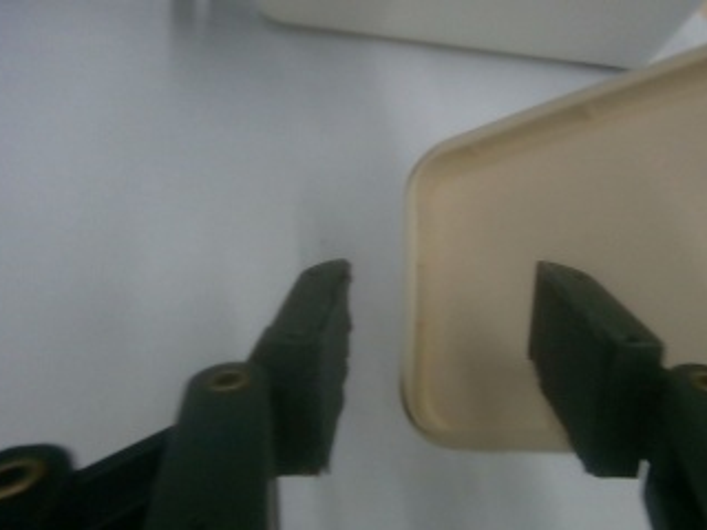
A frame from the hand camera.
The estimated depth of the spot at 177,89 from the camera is 225 millimetres.
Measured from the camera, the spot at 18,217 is 181 millimetres away.
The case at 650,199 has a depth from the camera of 107 millimetres.
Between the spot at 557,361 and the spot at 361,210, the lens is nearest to the spot at 557,361.
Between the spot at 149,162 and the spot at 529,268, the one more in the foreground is the spot at 529,268.
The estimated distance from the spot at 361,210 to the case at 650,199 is 124 millimetres.
